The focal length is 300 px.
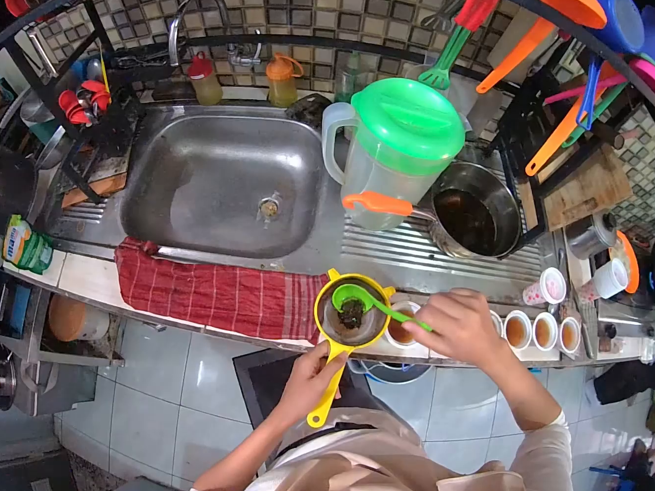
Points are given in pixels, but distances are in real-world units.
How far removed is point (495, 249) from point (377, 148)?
1.216 ft

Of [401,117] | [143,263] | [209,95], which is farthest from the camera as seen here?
[209,95]

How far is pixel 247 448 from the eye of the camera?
31.7cm

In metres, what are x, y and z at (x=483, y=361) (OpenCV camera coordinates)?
(0.174, 0.125, 0.285)

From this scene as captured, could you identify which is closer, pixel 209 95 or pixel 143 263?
pixel 143 263

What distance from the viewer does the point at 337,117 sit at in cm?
38.2

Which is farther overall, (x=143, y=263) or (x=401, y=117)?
(x=143, y=263)

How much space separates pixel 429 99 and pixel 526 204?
0.324 m

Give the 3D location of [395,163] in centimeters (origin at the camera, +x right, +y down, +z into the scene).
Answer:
(9.6, -11.5, 40.8)

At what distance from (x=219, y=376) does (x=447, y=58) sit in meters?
1.426

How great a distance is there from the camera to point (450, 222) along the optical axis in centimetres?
60.2

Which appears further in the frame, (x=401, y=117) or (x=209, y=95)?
(x=209, y=95)

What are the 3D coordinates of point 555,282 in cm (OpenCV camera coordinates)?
(48.1, 7.0, 50.3)

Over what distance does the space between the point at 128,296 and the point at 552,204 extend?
0.831 metres

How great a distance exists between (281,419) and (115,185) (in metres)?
0.625

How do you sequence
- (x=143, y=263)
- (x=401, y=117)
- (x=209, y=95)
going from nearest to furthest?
1. (x=401, y=117)
2. (x=143, y=263)
3. (x=209, y=95)

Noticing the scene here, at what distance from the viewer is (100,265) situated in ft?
1.676

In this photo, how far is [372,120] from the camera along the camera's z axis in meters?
0.376

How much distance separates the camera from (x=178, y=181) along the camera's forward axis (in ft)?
2.389

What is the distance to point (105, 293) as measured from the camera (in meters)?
0.479

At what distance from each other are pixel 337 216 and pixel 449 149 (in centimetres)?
27.1

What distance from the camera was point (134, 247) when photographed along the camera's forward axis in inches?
20.40

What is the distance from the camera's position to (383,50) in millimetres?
562
